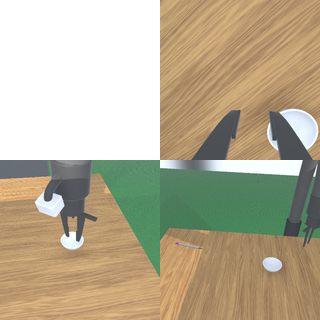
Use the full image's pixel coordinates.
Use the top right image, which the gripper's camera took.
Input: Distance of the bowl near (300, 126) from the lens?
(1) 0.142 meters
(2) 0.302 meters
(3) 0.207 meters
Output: (2)
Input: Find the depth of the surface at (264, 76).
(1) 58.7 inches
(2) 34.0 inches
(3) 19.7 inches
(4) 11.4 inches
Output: (4)
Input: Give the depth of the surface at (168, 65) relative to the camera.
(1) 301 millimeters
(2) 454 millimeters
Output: (1)
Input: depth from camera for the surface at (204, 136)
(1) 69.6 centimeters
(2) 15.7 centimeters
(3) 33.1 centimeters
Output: (3)
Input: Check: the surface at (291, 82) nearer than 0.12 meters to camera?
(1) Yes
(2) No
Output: (2)
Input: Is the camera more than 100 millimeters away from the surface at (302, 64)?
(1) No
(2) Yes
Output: (2)
